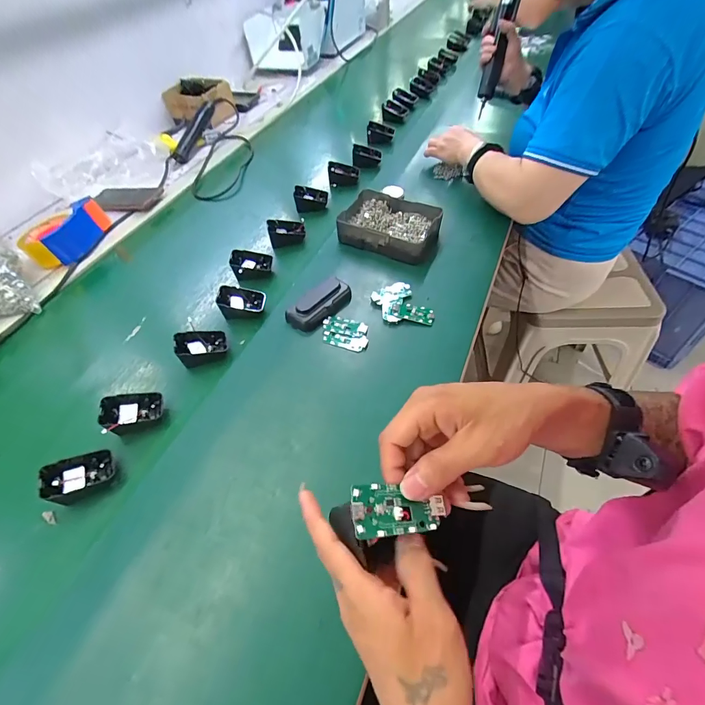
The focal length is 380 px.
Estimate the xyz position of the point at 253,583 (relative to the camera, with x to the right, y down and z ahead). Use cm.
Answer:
(-9.6, 22.3, 36.4)

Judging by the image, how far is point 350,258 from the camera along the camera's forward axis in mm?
662

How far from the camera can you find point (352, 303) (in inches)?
23.01

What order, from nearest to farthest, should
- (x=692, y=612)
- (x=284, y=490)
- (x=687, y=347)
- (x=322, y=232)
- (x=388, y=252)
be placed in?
(x=692, y=612)
(x=284, y=490)
(x=388, y=252)
(x=322, y=232)
(x=687, y=347)

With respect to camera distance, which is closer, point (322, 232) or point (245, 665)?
point (245, 665)

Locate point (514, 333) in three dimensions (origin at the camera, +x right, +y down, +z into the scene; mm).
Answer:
(486, -59, 1140)

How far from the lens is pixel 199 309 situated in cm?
62.6

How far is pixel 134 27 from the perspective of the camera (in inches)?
48.25

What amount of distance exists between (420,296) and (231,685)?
504 mm

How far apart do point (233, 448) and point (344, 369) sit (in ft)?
0.569

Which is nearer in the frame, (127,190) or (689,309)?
(127,190)

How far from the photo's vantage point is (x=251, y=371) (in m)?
0.525

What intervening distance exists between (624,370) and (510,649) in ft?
2.752

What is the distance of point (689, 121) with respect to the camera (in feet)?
1.845

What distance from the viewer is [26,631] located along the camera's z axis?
36.8 centimetres

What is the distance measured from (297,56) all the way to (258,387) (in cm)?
133.6

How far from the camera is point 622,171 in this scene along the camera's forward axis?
61.9 cm

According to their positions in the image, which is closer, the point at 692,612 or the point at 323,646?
the point at 692,612

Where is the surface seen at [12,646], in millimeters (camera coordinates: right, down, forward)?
(-331, 286, 363)

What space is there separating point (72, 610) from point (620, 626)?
483mm

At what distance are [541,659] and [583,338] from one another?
71.4cm

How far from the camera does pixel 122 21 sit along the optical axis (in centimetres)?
121.8

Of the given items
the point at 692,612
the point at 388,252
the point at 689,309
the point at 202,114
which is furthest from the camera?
the point at 689,309
